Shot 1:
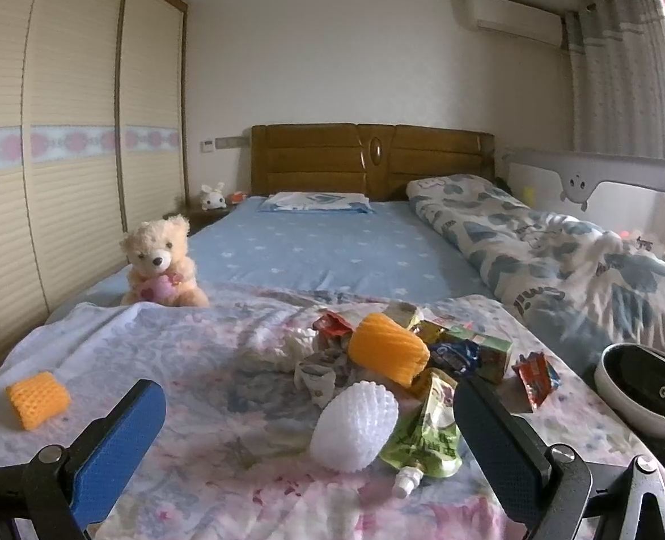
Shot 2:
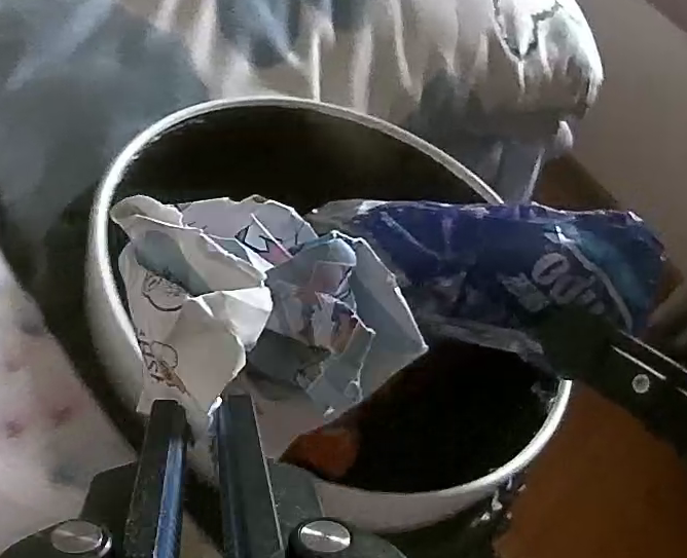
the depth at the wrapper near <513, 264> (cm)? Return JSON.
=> {"value_cm": 18.1}
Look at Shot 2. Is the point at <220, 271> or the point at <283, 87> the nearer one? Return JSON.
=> {"value": "point at <220, 271>"}
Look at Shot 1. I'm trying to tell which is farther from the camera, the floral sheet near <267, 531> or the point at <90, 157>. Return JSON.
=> {"value": "point at <90, 157>"}
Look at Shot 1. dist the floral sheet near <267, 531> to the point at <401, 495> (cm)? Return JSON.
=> {"value_cm": 10.5}
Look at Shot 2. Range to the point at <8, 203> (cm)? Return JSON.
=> {"value_cm": 28.1}
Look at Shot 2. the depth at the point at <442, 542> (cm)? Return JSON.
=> {"value_cm": 20.8}
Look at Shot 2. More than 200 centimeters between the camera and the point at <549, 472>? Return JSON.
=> {"value": false}
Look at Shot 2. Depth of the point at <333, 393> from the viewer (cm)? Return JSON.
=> {"value_cm": 14.7}
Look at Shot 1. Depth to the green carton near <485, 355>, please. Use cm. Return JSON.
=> {"value_cm": 38.0}
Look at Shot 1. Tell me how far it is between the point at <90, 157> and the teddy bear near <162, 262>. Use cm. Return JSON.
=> {"value_cm": 142.9}
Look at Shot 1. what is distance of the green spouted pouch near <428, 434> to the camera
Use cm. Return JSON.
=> {"value_cm": 27.7}
